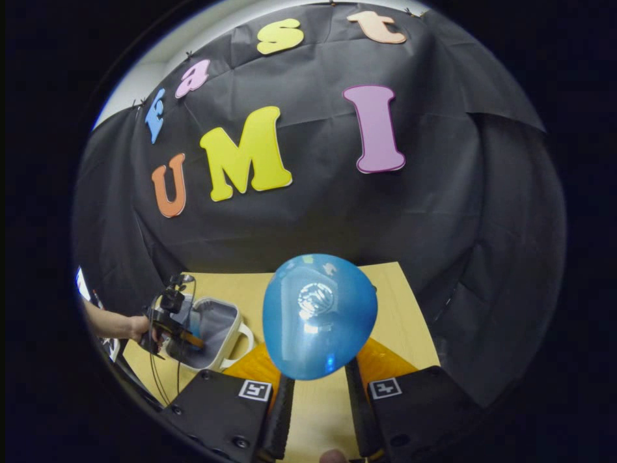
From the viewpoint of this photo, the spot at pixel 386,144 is 60.4 cm away.
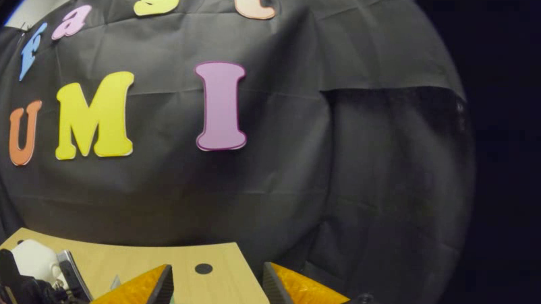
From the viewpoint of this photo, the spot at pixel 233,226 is 75.7 cm away.
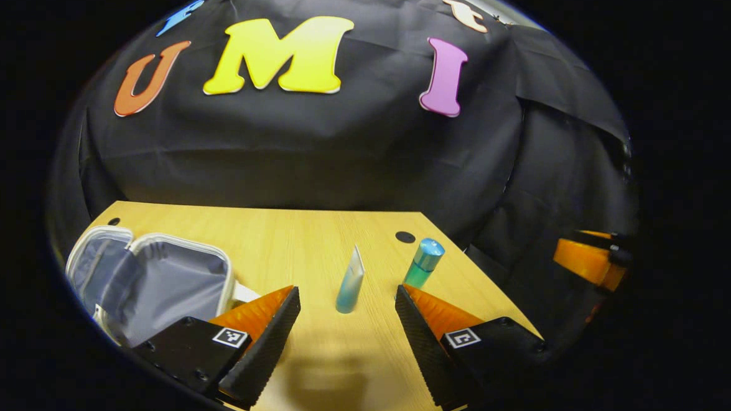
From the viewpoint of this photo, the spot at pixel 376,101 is 38.7 cm away.
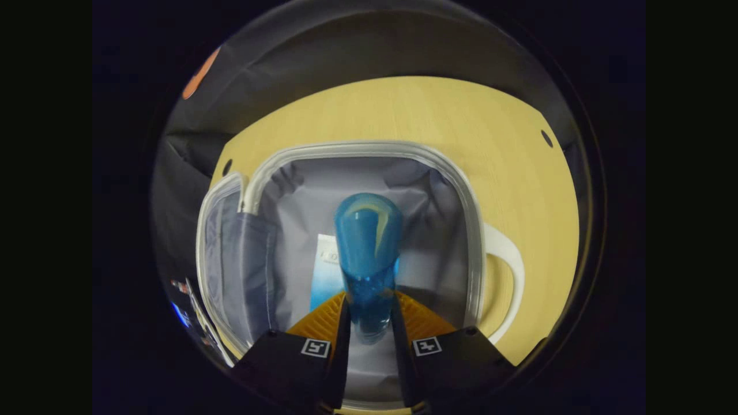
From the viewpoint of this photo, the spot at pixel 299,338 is 7.0 cm away.
